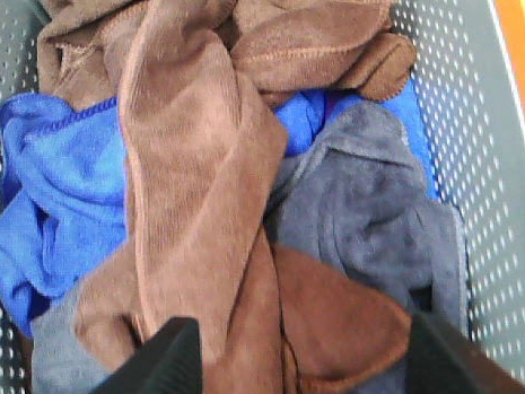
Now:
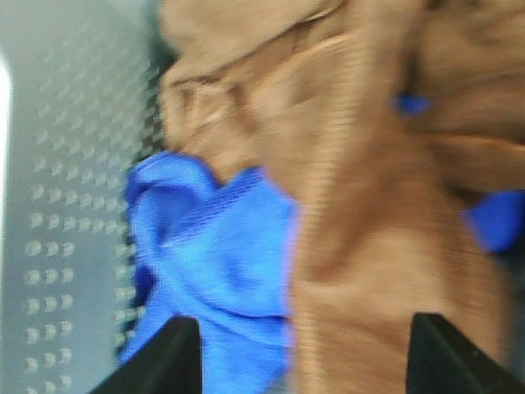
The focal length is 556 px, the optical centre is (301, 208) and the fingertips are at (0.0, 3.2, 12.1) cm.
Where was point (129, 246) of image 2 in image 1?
out of view
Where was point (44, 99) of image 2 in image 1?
out of view
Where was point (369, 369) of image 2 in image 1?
[178, 187]
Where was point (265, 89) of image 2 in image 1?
[116, 26]
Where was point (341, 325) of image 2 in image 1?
[158, 154]
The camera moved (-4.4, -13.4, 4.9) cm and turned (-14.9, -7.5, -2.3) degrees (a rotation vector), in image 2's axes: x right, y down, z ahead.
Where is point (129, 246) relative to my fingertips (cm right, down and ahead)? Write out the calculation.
Match in image 1: out of view, so can't triangulate
Depth by eye ≈ 26.0 cm
Right of the camera = (x − centre x) × depth ÷ focal length = (129 − 301) × 26.0 ÷ 556 = -8.0 cm
Down from the camera = (y − centre y) × depth ÷ focal length = (246 − 208) × 26.0 ÷ 556 = 1.8 cm
Offset = (right, down, depth) − fingertips = (-8.0, 1.8, 26.0) − (0.0, 3.2, 12.1) = (-8.0, -1.4, 13.9) cm
Between the fingers? no
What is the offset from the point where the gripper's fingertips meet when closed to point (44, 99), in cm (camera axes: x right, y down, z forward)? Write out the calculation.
Match in image 1: out of view, so can't triangulate
Depth by eye ≈ 20.6 cm
Right of the camera = (x − centre x) × depth ÷ focal length = (44 − 301) × 20.6 ÷ 556 = -9.5 cm
Down from the camera = (y − centre y) × depth ÷ focal length = (99 − 208) × 20.6 ÷ 556 = -4.0 cm
Offset = (right, down, depth) − fingertips = (-9.5, -4.0, 20.6) − (0.0, 3.2, 12.1) = (-9.5, -7.2, 8.5) cm
Between the fingers? no
